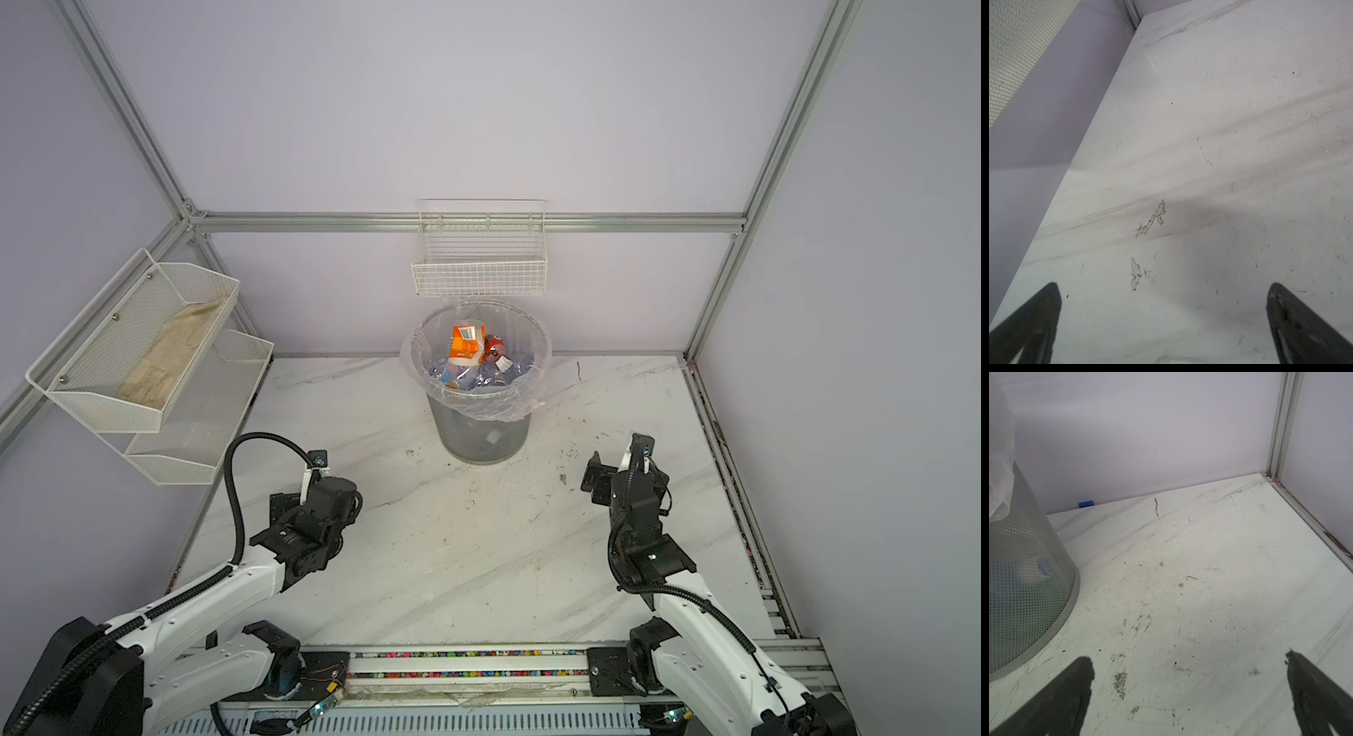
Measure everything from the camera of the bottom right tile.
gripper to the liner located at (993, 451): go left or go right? For the liner located at (993, 451), it's left.
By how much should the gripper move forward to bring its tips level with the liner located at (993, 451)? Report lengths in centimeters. 12.6 cm along the approach axis.
